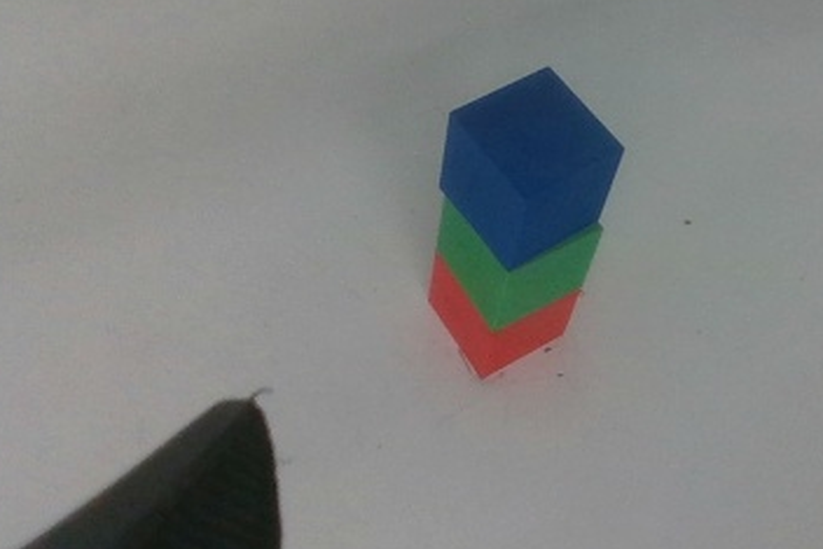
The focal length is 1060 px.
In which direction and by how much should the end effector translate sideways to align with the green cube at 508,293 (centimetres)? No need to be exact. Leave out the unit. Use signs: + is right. -3
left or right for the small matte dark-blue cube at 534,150 left
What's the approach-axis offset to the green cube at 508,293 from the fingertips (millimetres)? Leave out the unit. 300
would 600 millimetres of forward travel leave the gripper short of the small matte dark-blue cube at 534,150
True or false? False.
